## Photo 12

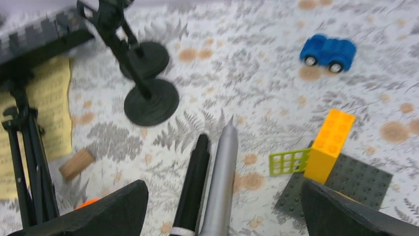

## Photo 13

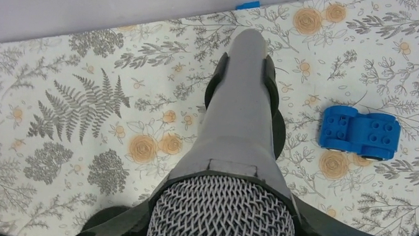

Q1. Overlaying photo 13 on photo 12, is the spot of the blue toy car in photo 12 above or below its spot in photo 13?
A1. above

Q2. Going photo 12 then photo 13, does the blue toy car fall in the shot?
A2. yes

